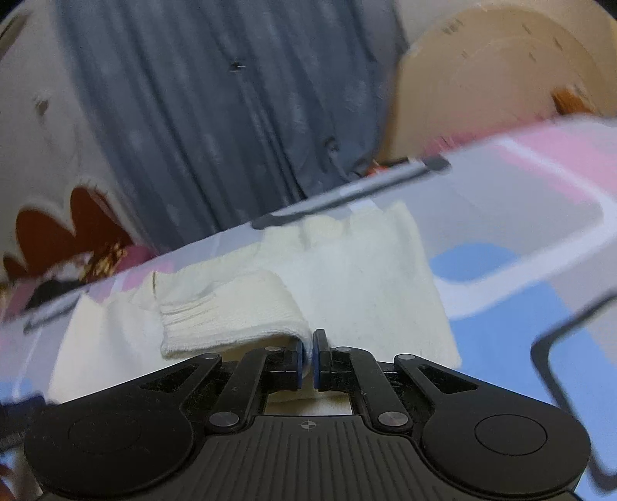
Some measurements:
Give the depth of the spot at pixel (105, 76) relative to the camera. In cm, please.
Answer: 71.1 cm
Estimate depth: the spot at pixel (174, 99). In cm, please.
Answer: 85.4 cm
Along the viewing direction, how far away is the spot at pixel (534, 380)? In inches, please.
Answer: 4.1 in
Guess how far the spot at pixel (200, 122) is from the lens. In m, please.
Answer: 0.945 m
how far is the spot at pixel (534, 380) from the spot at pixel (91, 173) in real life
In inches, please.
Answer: 60.9 in
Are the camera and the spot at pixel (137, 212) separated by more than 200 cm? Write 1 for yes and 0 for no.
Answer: 0
